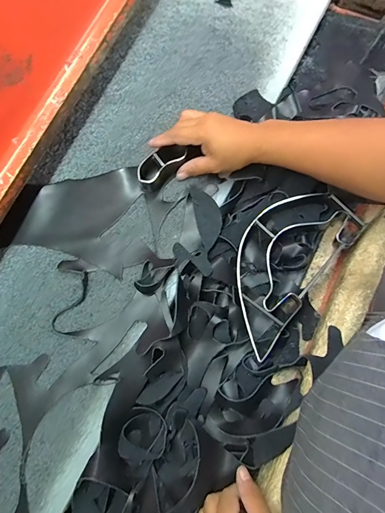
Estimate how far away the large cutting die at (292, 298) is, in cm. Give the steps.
Edges: (360, 219), (255, 358)
True span ≈ 22.5 cm
Span in the image = sqrt((360 - 255)^2 + (358 - 219)^2) = 174 px
Focal length ≈ 330 px
Depth = focal length * true span / span in the image = 330 * 22.5 / 174 = 42.7 cm
